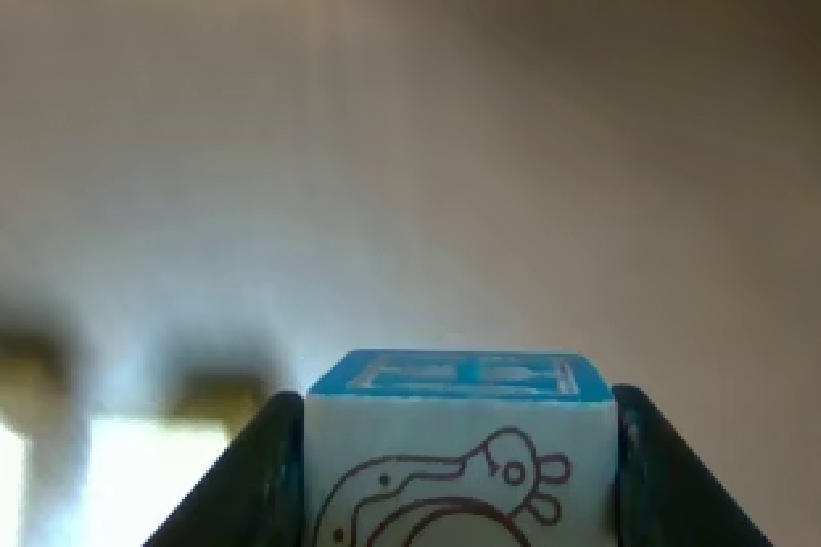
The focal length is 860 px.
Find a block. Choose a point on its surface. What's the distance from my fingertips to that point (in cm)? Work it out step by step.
Where the fingertips would meet: pixel (441, 467), depth ≈ 9.5 cm
Block: pixel (460, 442), depth ≈ 8.0 cm
Ahead = object depth − fingertip depth = 8.0 − 9.5 = -1.5 cm
Right of the fingertips ≈ 0.2 cm
Down from the fingertips ≈ -0.8 cm
Straight-line distance = √(ahead² + right² + down²) = √((-1.5)² + 0.2² + (-0.8)²) = 1.7 cm
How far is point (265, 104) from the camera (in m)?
0.220
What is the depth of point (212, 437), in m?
0.219
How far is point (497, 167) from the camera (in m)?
0.222
